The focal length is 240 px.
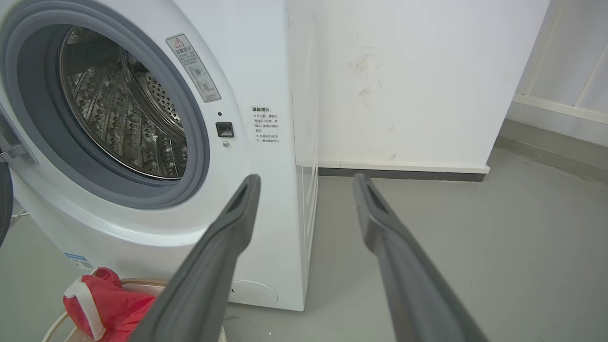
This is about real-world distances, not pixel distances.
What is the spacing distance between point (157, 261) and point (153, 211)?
5.35 inches

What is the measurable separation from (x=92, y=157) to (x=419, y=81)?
93.0 cm

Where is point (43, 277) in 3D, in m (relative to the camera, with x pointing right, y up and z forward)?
(-0.794, -0.325, 0.670)

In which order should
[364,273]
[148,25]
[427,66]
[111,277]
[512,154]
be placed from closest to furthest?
[148,25]
[111,277]
[364,273]
[427,66]
[512,154]

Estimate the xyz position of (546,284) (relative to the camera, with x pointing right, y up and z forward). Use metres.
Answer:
(0.640, -0.302, 0.596)

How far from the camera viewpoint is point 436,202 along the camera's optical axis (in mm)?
883

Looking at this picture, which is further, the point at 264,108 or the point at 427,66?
the point at 427,66

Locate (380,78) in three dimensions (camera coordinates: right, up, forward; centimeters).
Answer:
(26.2, 32.2, 80.8)

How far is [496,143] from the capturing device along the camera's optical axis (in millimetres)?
1210

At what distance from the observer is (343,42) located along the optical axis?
30.08 inches

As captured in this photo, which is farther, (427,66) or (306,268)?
(427,66)

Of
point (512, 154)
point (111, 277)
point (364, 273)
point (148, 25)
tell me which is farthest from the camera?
point (512, 154)

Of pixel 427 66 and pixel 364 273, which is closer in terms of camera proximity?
pixel 364 273

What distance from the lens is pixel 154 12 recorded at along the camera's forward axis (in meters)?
0.254

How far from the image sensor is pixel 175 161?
694 mm

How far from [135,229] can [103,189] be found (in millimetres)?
104

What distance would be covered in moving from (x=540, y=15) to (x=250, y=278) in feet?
3.530

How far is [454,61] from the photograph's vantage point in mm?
748

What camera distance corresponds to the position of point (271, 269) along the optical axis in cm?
47.2

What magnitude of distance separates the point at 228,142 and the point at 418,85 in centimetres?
72.9

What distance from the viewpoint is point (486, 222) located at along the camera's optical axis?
78.6 cm

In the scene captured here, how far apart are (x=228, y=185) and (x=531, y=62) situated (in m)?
1.534

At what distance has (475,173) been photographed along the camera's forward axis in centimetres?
93.8
